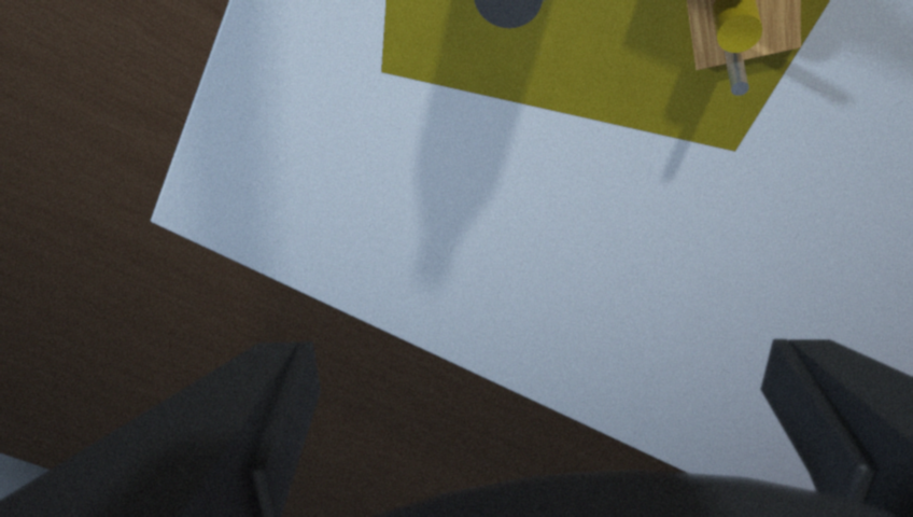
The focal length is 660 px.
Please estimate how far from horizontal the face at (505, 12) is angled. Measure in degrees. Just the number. 0
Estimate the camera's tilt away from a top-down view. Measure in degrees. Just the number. 50
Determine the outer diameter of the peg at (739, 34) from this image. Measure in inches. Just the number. 1.0
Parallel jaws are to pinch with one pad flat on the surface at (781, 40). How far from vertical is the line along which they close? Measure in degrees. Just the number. 0
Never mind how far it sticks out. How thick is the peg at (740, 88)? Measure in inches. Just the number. 0.4
